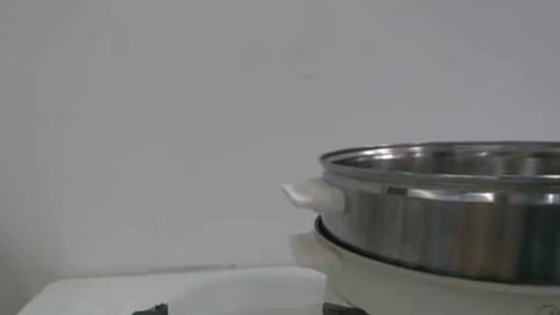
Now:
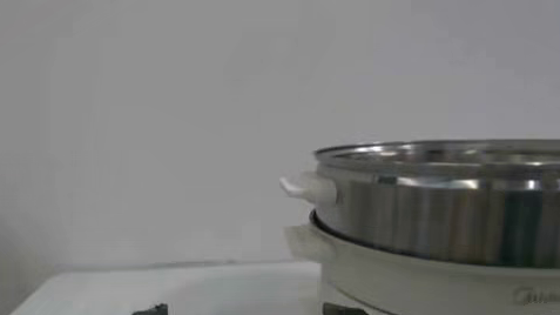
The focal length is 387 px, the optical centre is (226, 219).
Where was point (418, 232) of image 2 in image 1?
[431, 246]
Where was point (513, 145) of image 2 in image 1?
[524, 146]
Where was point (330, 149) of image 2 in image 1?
[336, 153]
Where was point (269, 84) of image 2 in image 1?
[270, 83]
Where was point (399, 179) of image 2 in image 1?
[410, 190]
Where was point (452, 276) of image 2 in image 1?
[467, 293]
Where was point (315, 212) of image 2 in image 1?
[320, 219]
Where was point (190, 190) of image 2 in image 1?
[190, 193]
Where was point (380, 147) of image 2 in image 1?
[388, 149]
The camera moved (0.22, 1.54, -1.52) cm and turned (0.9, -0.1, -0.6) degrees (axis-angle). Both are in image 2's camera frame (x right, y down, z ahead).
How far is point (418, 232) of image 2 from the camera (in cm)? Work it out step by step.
In image 1: (431, 246)
Lens distortion: small
Corrected for the turn = (431, 246) rotated by (-0.9, 0.1, 0.6) degrees = (432, 254)
Disparity in y = 254 - 232 = 22 px
Pixels from centre = 254 - 219 = 35 px
Depth = (focal length * move down - pixels from centre * move ahead) / disparity = (387 * 1.54 - 35 * (-1.52)) / 22 = (595.98 - (-53.2)) / 22 = 649.18 / 22 = 29.5 cm
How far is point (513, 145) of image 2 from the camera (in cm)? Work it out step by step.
In image 1: (524, 146)
Lens distortion: small
Corrected for the turn = (524, 146) rotated by (-0.9, 0.1, 0.6) degrees = (525, 155)
Disparity in x = 525 - 513 = 12 px
Pixels from centre = 525 - 226 = 299 px
Depth = (focal length * move right - pixels from centre * move ahead) / disparity = (387 * 0.22 - 299 * (-1.52)) / 12 = (85.14 - (-454.48)) / 12 = 539.62 / 12 = 45.0 cm
